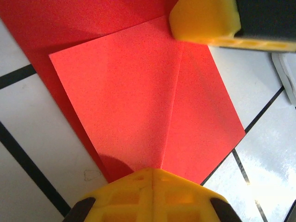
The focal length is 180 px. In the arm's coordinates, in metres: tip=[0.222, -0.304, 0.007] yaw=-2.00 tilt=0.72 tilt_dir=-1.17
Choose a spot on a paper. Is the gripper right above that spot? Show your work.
Paper: at (138, 92)
Going straight down, the gripper lands at: (148, 177)
Error right in the picture ≈ -0.006 m
Error up in the picture ≈ 0.044 m
Picture right, in the arm's axes = (cos(yaw), sin(yaw)) = (cos(-2.00), sin(-2.00)) = (-0.416, -0.909)
Picture up, in the arm's axes = (-sin(yaw), cos(yaw)) = (0.909, -0.416)
Move = error right × picture right + error up × picture up = -0.006 × (-0.416, -0.909) + 0.044 × (0.909, -0.416) = (0.042, -0.013) m
Goal = tip + move = (0.222, -0.304) + (0.042, -0.013) = (0.264, -0.317) m
Distance to move = √(0.042² + (-0.013)²) = 0.044 m
Lined up (within 0.02 m)? 0.044 ≥ 0.02, so no
